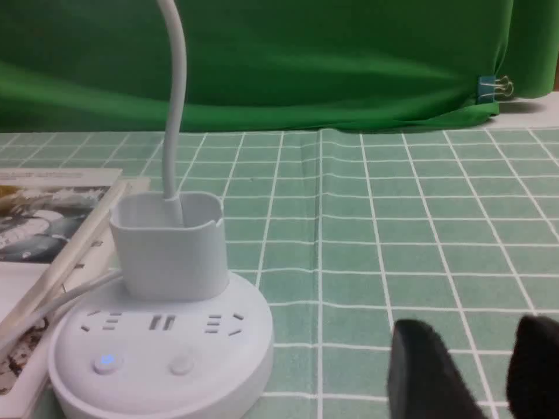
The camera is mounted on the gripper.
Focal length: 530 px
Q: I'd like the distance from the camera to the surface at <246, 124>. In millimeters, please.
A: 678mm
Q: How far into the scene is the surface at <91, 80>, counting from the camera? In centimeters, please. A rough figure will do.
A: 68cm
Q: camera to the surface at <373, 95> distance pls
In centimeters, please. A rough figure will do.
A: 66cm
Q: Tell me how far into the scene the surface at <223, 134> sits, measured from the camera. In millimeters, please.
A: 666mm
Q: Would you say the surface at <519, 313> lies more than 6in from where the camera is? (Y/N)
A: Y
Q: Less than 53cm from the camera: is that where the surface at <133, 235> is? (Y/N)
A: Y
